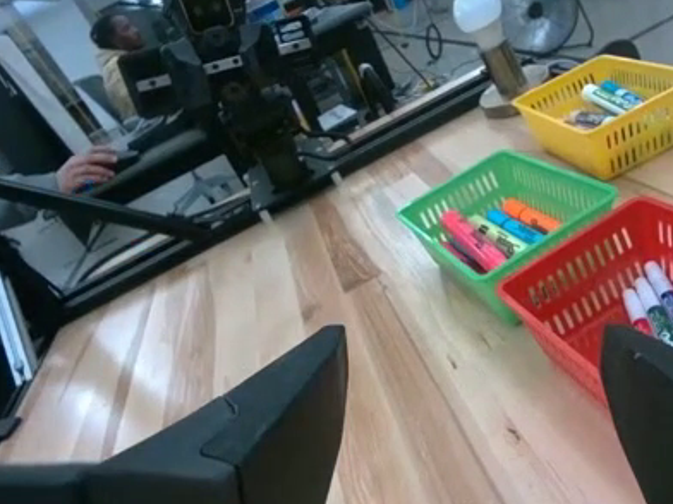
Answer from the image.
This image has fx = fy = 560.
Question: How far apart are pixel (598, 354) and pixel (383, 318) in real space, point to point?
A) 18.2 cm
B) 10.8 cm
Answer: A

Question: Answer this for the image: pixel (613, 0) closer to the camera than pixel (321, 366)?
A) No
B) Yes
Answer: A

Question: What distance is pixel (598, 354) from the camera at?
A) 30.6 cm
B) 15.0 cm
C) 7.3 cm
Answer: A

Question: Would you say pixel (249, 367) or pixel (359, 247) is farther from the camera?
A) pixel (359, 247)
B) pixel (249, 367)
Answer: A

